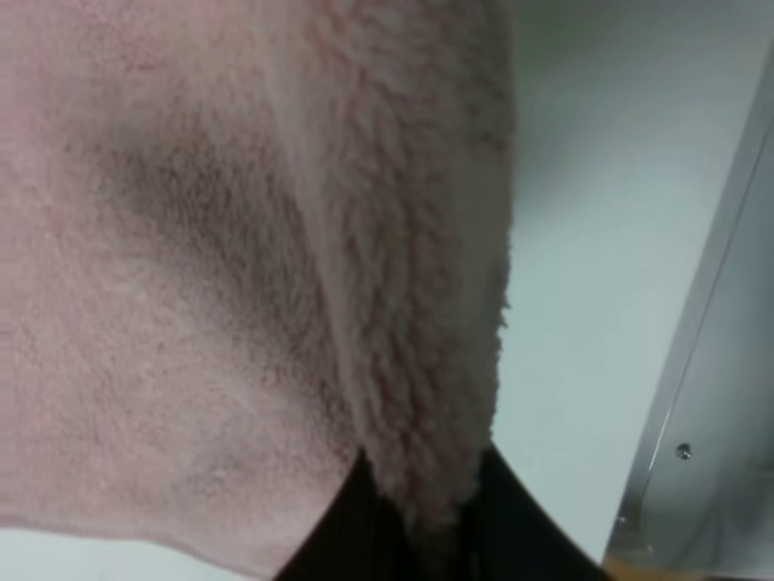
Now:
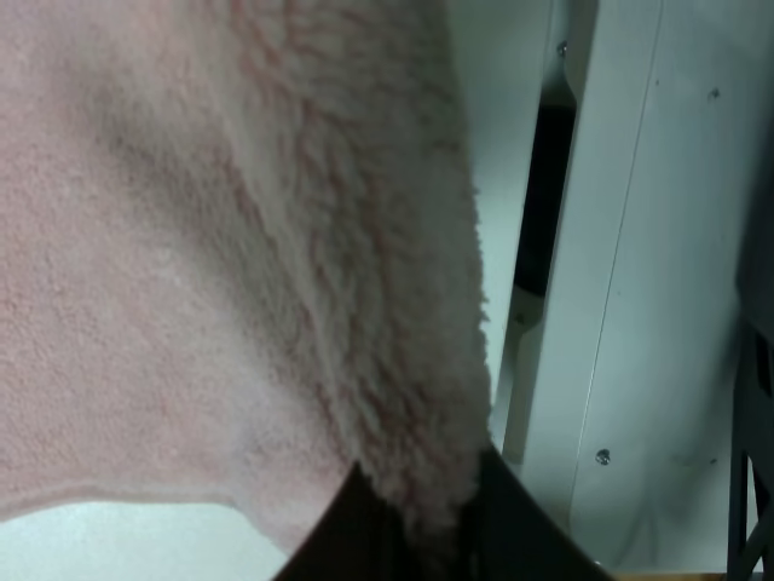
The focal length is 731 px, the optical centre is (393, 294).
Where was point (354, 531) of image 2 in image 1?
on the gripper
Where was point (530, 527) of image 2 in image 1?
on the gripper
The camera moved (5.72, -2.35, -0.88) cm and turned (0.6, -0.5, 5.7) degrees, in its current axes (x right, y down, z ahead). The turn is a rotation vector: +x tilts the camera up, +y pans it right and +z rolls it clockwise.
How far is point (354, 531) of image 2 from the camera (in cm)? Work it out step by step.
Match in image 1: it moves with the camera, so can't triangulate
Estimated depth: about 8.8 cm
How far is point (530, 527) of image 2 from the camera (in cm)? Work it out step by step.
Match in image 1: it moves with the camera, so can't triangulate
Estimated depth: about 8.9 cm
